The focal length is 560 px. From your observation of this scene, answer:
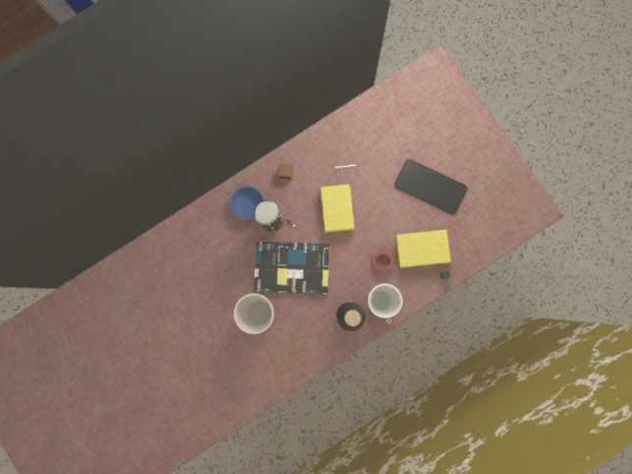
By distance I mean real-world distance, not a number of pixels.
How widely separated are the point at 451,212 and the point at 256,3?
62.7 centimetres

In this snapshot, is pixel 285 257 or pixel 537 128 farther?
pixel 537 128

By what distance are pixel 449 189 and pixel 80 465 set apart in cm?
106.2

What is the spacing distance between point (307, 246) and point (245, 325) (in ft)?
0.757

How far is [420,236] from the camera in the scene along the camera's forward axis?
127.0 centimetres

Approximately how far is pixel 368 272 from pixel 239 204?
13.51 inches

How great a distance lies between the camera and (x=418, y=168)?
1311 mm

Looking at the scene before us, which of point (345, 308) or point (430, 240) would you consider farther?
point (430, 240)

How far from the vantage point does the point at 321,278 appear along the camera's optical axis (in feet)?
4.218

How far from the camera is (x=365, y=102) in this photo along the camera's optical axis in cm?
134.1

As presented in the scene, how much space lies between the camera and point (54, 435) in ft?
4.182

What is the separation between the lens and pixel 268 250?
129.7 cm

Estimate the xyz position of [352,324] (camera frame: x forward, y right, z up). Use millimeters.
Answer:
(1055, 68, -165)

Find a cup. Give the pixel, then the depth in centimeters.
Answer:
(254, 313), 128.9 centimeters

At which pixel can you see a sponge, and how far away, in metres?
(337, 208), 1.280 metres

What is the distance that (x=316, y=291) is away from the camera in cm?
128.3

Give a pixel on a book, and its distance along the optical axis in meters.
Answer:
(291, 268), 1.290 meters

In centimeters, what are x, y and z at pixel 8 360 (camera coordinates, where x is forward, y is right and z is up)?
(129.7, -72.3, -29.1)

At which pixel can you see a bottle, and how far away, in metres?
(351, 316), 1.057 metres

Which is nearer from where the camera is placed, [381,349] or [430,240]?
[430,240]

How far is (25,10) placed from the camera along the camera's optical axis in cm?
168.9
